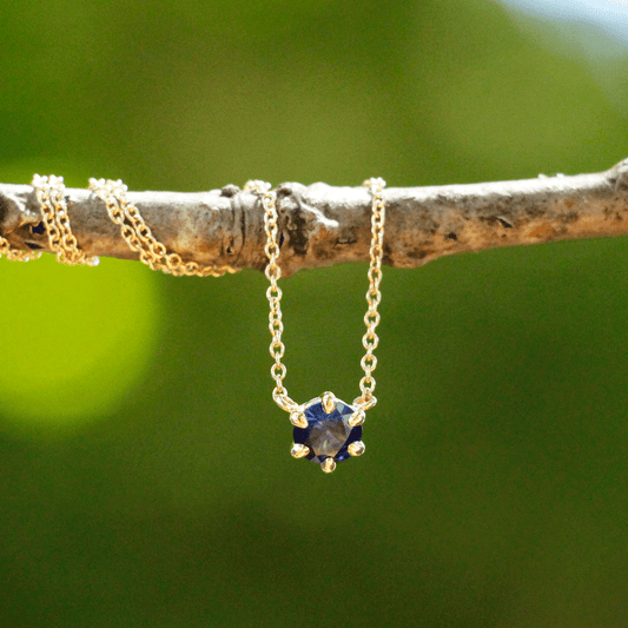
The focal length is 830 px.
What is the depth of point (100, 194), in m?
0.059
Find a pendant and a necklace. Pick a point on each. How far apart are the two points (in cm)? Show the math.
Pendant: at (328, 431), depth ≈ 6.4 cm
Necklace: at (324, 411), depth ≈ 6.4 cm
Offset across the image ≈ 0.2 cm
Depth offset = 6.4 − 6.4 = 0.0 cm
Distance = √(offset across the image² + depth offset²) = √(0.2² + 0.0²) = 0.2 cm
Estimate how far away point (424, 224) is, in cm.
6.0
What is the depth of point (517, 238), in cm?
6.0
